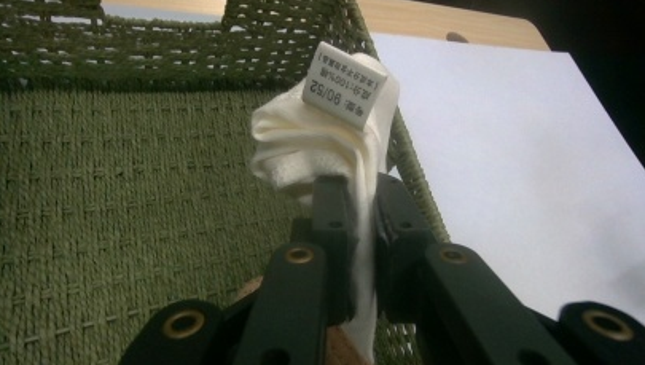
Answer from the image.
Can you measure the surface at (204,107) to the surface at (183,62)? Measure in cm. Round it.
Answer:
Approximately 4 cm.
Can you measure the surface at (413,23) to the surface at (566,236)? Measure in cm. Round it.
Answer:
Approximately 36 cm.
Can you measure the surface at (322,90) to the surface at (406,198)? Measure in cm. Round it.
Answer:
Approximately 4 cm.
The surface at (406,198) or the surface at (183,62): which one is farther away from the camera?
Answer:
The surface at (183,62).
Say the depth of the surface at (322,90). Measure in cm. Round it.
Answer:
Approximately 10 cm.
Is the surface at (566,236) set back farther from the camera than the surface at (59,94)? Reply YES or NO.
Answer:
YES.
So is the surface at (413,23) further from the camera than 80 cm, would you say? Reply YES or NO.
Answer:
NO.
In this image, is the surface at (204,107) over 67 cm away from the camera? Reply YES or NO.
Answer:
NO.
